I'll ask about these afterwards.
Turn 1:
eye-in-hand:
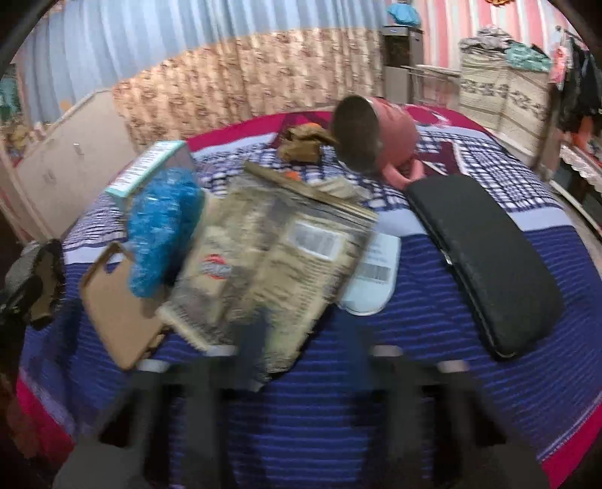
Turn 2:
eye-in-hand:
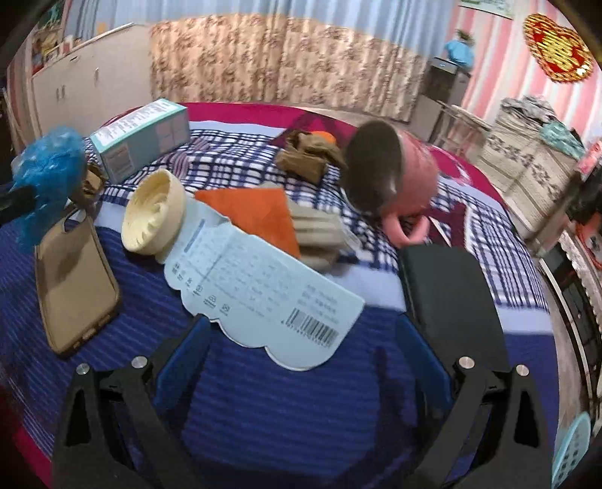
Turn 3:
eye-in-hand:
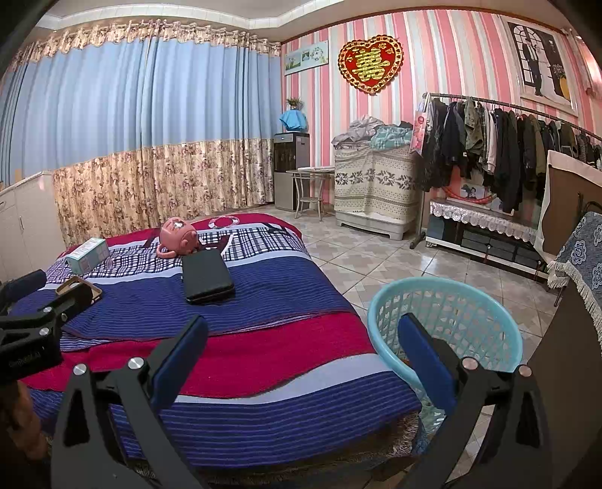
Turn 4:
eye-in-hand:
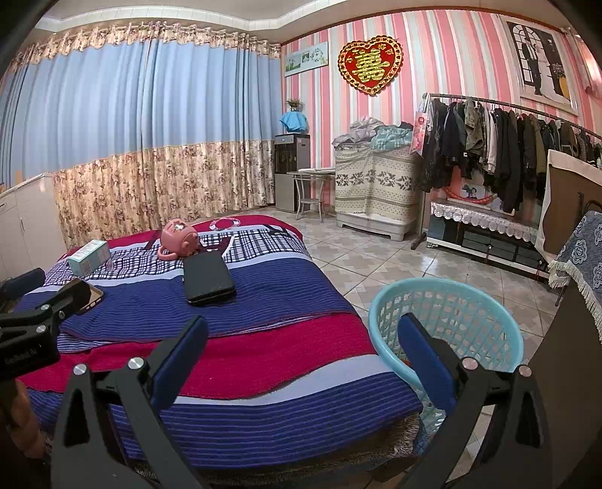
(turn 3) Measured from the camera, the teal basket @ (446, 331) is 368 mm away.
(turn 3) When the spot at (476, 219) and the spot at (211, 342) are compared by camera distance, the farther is the spot at (476, 219).
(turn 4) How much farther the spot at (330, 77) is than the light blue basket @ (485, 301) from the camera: 1999 mm.
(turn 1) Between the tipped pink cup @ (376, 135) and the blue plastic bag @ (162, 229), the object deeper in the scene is the tipped pink cup.
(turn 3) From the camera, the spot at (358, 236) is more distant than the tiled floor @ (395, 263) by 498 mm.
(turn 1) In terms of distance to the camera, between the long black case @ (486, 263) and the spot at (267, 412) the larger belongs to the long black case @ (486, 263).
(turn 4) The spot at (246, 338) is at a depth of 250 mm.
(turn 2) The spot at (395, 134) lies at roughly 149 mm from the camera.
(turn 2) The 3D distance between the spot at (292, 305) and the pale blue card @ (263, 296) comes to 16 mm.
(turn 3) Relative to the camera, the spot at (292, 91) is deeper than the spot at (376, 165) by 861 mm.
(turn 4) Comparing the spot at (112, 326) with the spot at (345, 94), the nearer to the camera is the spot at (112, 326).
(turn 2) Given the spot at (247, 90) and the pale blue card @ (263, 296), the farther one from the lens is the spot at (247, 90).
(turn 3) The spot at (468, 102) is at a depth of 1141 mm.
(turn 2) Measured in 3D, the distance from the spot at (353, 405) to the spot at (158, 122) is 291 mm.
